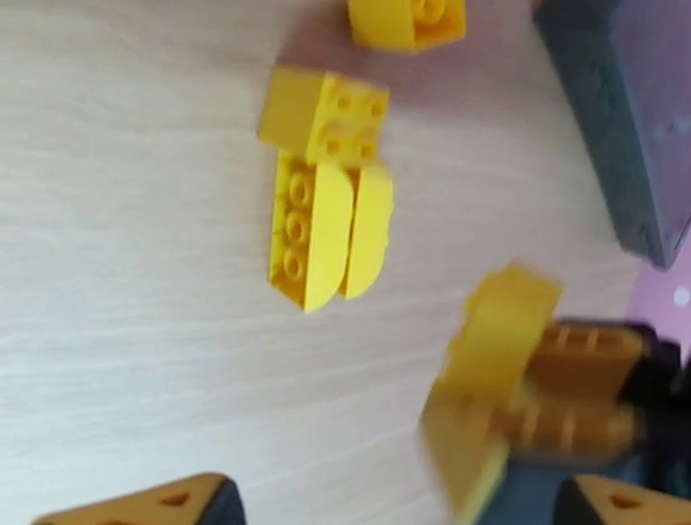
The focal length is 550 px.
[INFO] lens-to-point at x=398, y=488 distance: 389 mm.
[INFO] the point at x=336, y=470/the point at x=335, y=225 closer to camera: The point at x=335, y=225.
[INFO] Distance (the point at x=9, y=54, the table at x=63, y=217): 63 mm.
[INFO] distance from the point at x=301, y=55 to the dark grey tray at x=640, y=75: 215 mm.
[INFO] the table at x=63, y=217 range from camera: 182 mm.
